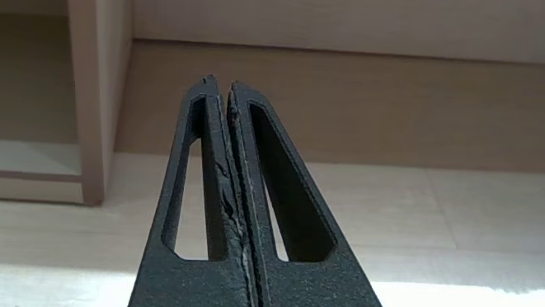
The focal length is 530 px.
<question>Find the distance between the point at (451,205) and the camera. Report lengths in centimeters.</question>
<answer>103.9 cm</answer>
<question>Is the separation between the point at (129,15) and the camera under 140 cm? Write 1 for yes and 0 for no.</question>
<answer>1</answer>
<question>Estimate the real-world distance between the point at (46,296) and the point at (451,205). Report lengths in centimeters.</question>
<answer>71.9 cm</answer>
